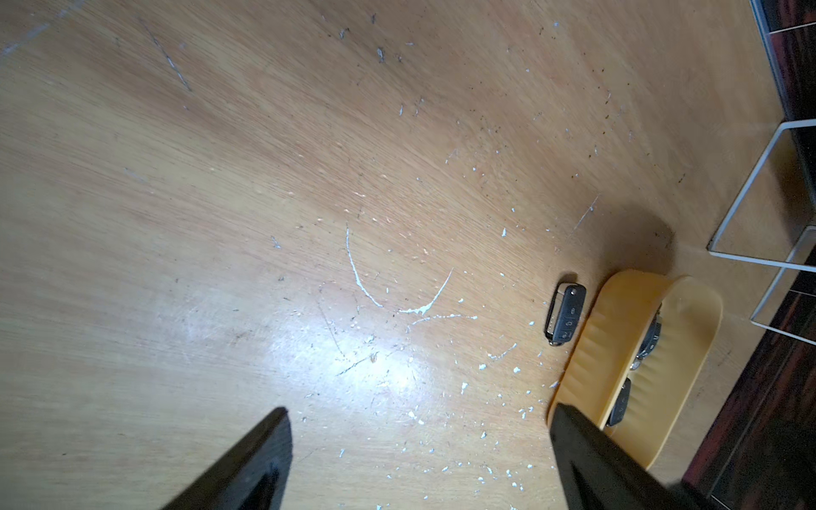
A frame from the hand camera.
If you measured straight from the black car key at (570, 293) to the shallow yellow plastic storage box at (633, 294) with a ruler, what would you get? Around 75mm
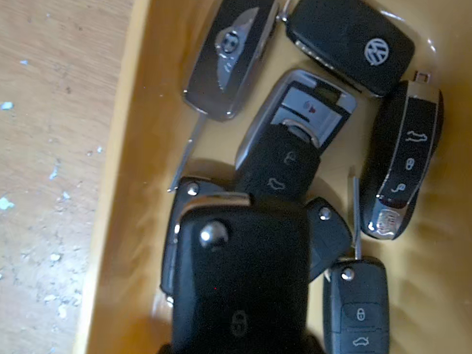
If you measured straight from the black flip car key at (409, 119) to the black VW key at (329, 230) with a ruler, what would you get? Around 65mm
